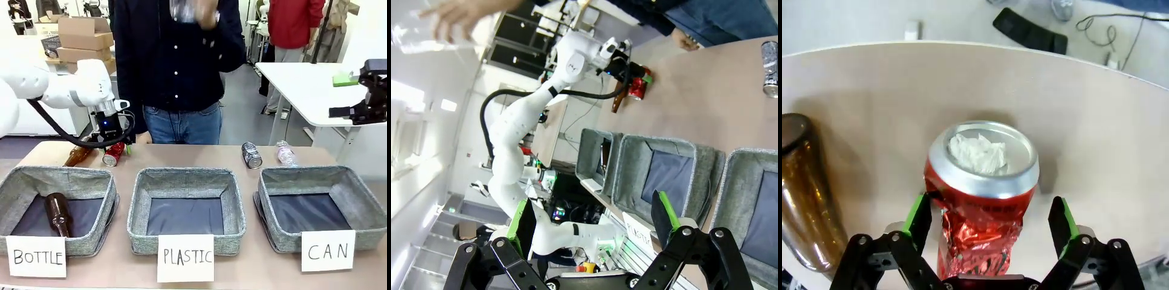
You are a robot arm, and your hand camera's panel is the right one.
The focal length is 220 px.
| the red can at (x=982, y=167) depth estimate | 10.1 cm |
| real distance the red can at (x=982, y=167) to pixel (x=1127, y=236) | 22.9 cm |
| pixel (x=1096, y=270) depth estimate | 9.0 cm |
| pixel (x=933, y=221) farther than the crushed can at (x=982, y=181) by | 6.7 cm |
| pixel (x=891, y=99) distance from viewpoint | 11.1 cm |
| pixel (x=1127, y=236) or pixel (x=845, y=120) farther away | pixel (x=1127, y=236) |
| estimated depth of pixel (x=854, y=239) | 9.2 cm |
